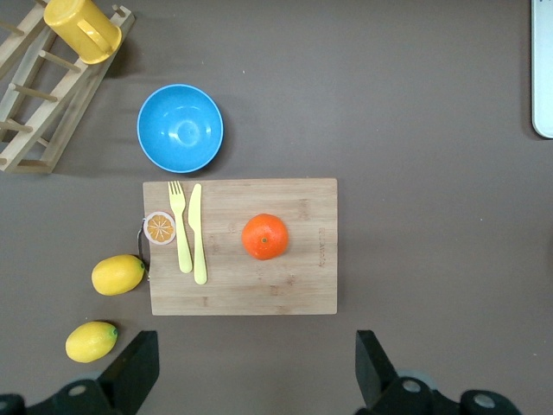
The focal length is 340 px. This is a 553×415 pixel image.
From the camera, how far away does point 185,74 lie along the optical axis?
557 mm

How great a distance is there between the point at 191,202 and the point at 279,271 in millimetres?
190

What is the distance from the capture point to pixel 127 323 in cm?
60.9

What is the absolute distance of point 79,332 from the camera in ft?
1.862

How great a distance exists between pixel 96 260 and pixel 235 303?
0.859 ft

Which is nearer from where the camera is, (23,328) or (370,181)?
(370,181)

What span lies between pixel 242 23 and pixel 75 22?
0.242m

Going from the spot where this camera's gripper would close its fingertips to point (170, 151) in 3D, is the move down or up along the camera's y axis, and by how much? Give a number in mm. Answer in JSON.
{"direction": "up", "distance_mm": 160}

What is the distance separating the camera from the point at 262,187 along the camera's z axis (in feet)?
1.847

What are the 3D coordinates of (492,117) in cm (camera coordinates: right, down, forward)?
(35.7, -15.7, 55.4)

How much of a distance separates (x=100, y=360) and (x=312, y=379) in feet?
1.296

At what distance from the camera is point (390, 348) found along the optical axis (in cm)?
60.3

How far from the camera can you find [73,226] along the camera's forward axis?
591 mm

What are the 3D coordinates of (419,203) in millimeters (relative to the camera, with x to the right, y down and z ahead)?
(241, -13, 573)

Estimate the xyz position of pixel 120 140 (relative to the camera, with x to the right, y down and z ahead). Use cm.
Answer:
(-27.2, -12.2, 57.2)

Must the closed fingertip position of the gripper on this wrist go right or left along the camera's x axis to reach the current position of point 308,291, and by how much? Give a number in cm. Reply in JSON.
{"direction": "right", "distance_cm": 6.2}

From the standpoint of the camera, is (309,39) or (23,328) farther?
(23,328)

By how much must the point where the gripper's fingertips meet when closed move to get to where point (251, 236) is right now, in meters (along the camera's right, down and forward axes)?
(-0.032, -0.023, 0.354)

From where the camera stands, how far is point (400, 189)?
0.571 m

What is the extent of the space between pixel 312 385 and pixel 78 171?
1.863 ft

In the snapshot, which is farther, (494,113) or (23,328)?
(23,328)

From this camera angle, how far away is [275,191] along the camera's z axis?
56.3 centimetres

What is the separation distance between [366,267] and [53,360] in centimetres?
60.5

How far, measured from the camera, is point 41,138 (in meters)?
0.546

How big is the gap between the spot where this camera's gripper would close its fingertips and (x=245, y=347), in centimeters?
48.4
